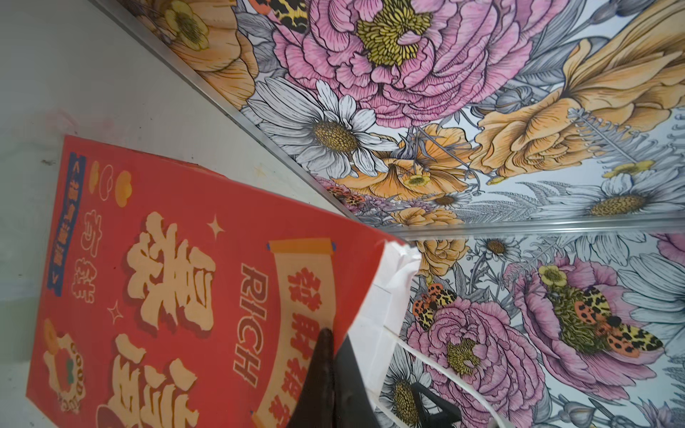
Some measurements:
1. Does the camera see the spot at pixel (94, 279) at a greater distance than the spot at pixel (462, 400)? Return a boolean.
false
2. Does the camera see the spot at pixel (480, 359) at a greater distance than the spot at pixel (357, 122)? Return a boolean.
true
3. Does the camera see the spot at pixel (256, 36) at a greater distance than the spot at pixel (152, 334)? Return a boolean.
true
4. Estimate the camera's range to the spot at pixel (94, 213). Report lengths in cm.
approximately 17.9 centimetres
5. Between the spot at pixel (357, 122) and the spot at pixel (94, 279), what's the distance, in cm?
approximately 41.5 centimetres
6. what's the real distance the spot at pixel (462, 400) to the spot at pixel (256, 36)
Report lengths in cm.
approximately 97.0 centimetres
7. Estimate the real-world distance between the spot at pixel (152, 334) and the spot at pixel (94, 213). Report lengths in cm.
approximately 10.5 centimetres
